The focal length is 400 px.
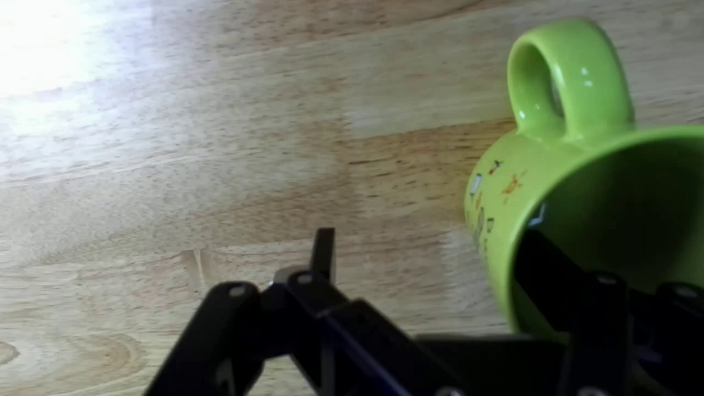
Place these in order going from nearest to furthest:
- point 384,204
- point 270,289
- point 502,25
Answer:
point 270,289, point 502,25, point 384,204

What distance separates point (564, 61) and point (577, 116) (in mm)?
17

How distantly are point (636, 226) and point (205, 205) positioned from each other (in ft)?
0.704

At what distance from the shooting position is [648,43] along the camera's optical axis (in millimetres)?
179

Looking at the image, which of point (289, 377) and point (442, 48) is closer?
point (442, 48)

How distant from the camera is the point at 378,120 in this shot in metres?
0.204

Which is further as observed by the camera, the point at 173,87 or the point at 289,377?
the point at 289,377

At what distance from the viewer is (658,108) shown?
0.607 ft

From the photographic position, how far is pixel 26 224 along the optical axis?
0.250 meters

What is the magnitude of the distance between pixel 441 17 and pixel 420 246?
11.4cm

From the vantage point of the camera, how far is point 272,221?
0.741 feet

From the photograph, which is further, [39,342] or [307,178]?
[39,342]

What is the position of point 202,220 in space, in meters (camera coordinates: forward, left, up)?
(0.232, 0.087, -0.012)

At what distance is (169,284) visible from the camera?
245 millimetres

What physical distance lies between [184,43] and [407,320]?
19.2 cm

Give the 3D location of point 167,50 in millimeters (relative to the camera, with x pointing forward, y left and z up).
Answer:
(211, 98, 78)

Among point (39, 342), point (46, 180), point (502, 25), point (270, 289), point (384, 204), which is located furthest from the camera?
point (39, 342)

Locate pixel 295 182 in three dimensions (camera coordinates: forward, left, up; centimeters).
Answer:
(21.8, 3.2, 1.0)

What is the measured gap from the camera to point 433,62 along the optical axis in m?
0.194

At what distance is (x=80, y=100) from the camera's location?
0.225 meters

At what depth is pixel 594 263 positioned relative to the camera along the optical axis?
18.8 cm

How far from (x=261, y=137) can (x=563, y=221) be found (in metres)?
0.157

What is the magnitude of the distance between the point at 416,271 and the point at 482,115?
89 mm
